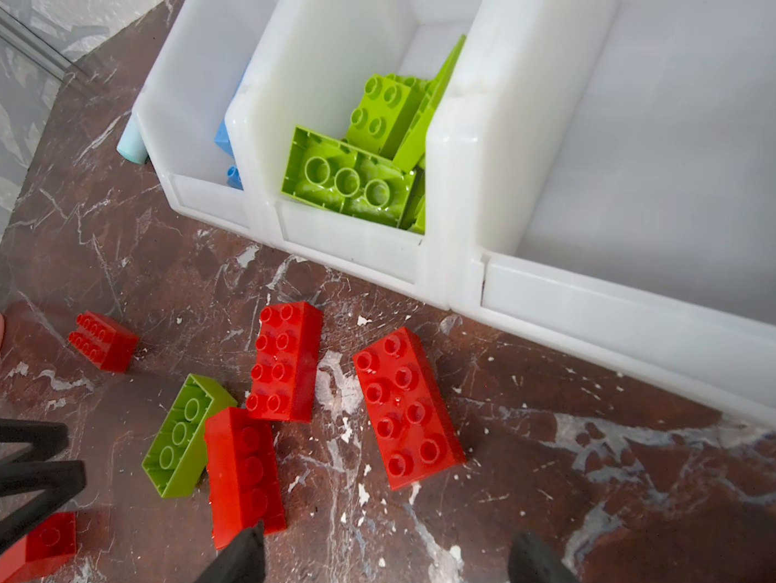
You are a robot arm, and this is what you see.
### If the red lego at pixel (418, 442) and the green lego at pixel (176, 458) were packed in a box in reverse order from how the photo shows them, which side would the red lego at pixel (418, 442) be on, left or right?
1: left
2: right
1

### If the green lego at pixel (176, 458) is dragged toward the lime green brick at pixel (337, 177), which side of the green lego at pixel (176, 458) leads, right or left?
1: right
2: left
1

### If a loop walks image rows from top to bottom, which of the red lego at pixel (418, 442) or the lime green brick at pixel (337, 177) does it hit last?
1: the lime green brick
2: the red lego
2

